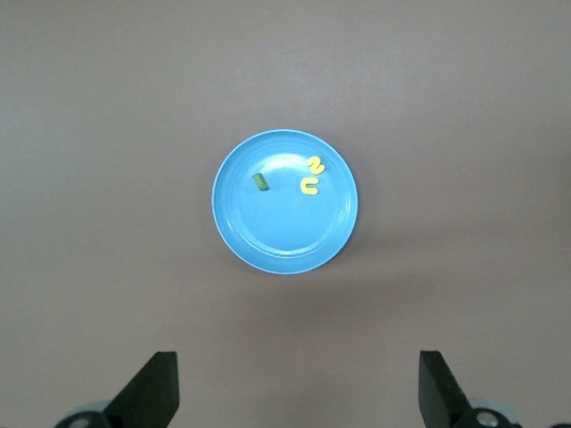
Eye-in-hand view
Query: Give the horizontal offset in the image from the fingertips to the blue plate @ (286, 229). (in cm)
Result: Close to 4.6 cm left.
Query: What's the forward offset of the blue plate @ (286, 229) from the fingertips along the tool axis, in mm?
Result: Approx. 409 mm.
